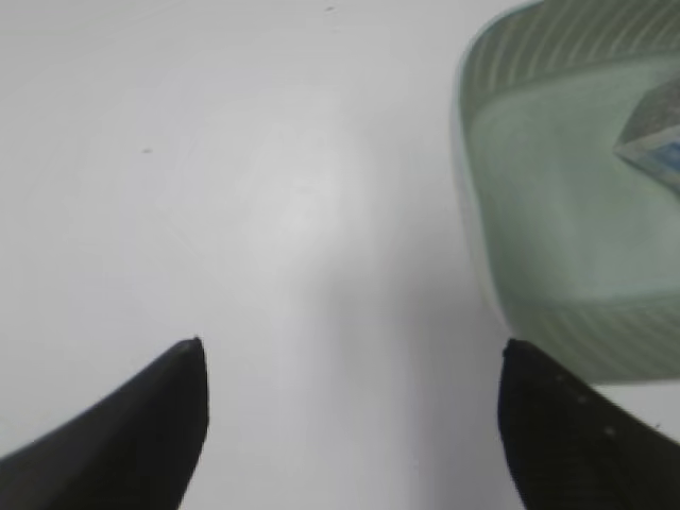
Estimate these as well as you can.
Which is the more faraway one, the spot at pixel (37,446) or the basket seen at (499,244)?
The basket seen at (499,244) is the farther one.
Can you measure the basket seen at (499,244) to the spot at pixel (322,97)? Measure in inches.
~4.9 in
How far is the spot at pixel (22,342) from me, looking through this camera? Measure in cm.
It's roughly 30.2 cm from the lens.
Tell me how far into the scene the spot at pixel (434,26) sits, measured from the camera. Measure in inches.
About 10.9 in from the camera.
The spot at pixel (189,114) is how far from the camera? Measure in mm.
I'd say 287 mm.
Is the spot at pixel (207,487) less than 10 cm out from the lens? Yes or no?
No
